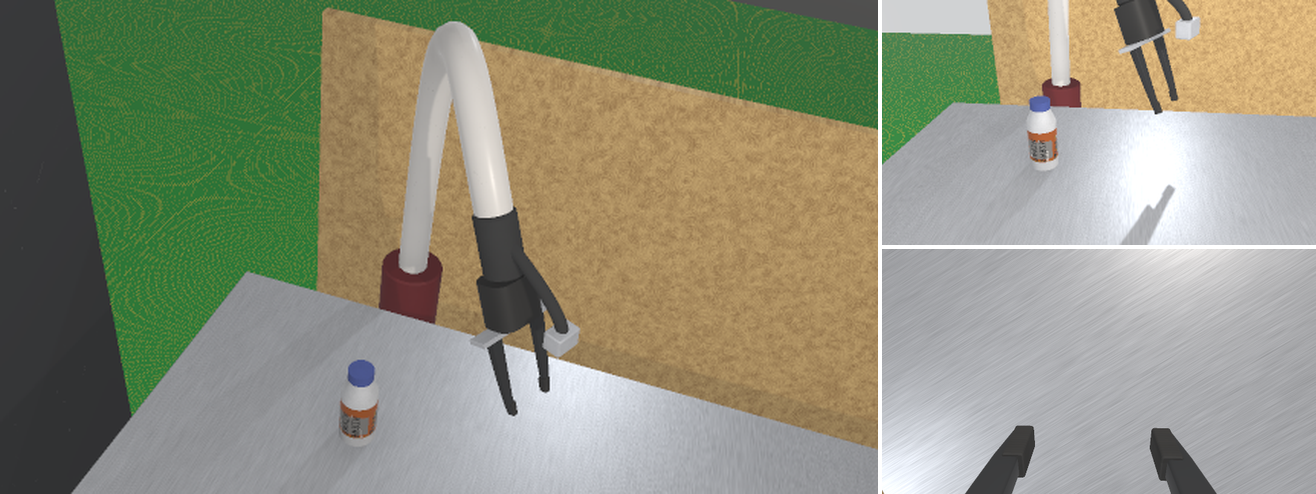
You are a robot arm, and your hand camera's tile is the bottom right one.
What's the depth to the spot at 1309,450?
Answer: Around 7.5 inches.
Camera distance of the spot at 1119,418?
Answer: Around 7.6 inches.
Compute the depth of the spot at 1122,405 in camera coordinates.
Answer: Around 7.6 inches.
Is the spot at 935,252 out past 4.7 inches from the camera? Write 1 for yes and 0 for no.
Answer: 1
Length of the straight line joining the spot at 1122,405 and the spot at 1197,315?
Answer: Around 3.3 inches.
